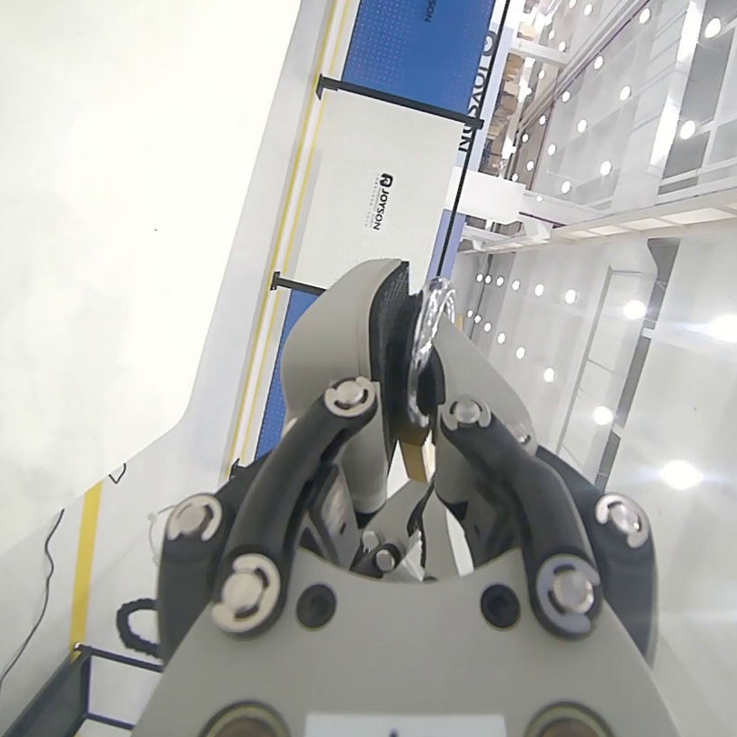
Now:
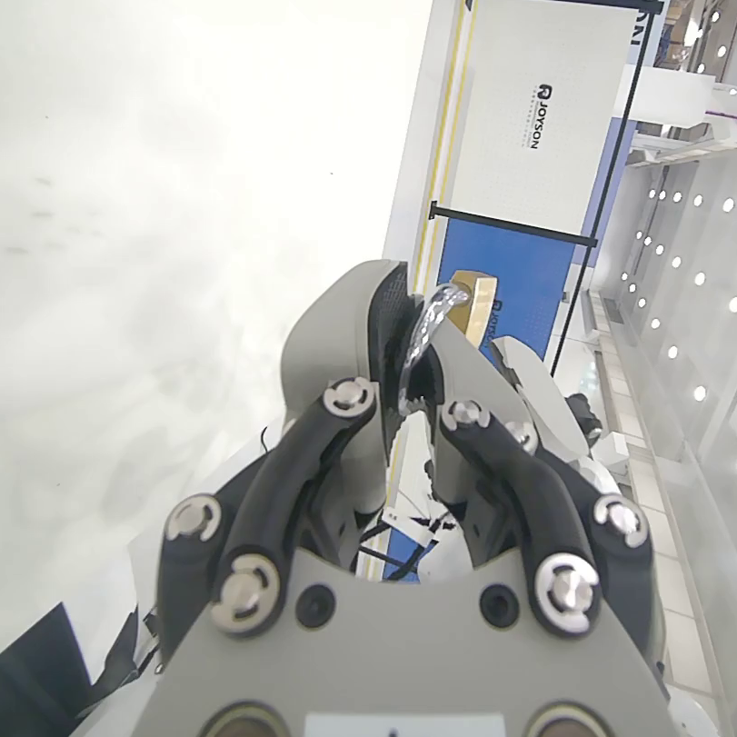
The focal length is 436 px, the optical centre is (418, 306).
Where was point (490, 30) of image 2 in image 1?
[338, 119]
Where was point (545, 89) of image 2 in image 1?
[387, 178]
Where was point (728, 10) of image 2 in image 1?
[534, 134]
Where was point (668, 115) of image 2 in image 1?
[490, 213]
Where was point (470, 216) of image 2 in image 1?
[313, 289]
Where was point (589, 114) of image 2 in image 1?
[425, 203]
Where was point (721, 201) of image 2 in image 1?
[533, 286]
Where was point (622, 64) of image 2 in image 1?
[451, 165]
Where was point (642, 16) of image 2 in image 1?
[467, 129]
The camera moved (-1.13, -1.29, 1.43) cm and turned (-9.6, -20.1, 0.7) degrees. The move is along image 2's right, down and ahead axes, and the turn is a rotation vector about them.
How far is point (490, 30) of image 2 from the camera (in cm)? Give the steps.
In image 1: (338, 119)
Lens distortion: small
Without the rotation = (338, 119) rotated by (9.6, 20.1, -0.7) degrees = (490, 25)
Parallax in y = 25 − 30 = -5 px, too small to triangulate
Depth ≈ 279.5 cm
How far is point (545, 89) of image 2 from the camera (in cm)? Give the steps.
In image 1: (387, 178)
Lens distortion: small
Without the rotation = (387, 178) rotated by (9.6, 20.1, -0.7) degrees = (545, 86)
Parallax in y = 86 − 89 = -3 px, too small to triangulate
Depth ≈ 277.7 cm
